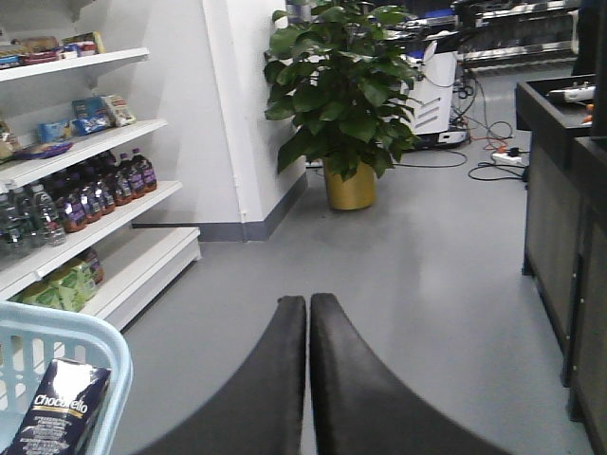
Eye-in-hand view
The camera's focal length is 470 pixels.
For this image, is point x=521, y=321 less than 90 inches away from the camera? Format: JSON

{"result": true}

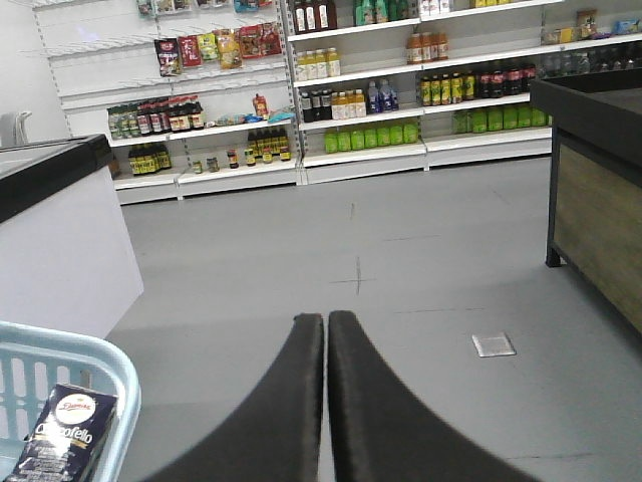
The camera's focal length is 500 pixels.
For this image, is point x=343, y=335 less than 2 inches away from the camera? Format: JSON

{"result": false}

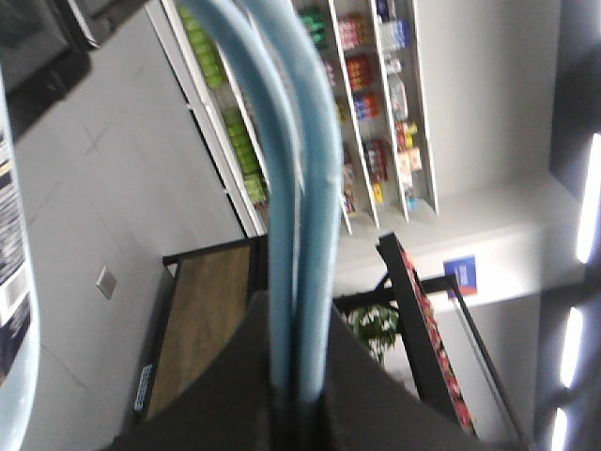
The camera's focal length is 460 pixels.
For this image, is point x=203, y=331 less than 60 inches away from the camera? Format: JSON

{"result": false}

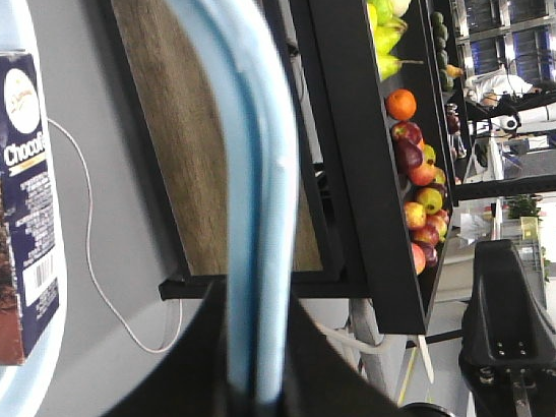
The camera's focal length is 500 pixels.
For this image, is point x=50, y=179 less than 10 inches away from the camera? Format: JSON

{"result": true}

